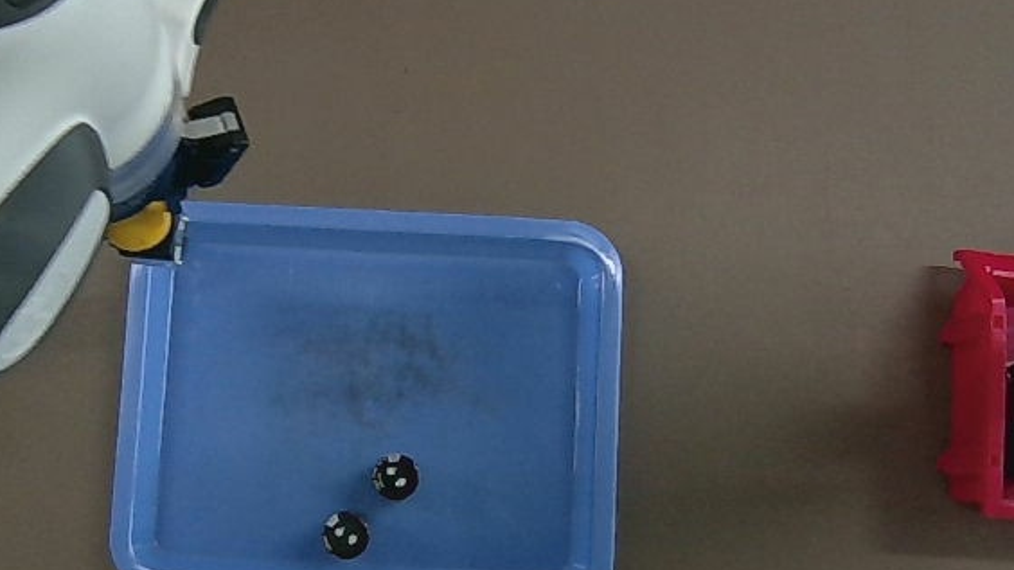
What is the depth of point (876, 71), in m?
0.88
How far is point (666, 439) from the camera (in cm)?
84.9
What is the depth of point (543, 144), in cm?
87.6
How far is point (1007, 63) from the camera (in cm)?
88.1
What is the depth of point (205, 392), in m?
0.85
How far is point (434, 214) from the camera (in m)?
0.84
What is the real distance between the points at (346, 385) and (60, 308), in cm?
20.8
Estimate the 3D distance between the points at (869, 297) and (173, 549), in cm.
51.0
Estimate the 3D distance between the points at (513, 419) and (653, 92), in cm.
25.5
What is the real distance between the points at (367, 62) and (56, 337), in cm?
29.3
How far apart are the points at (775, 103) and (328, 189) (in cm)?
32.5
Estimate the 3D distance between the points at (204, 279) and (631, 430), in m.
0.32
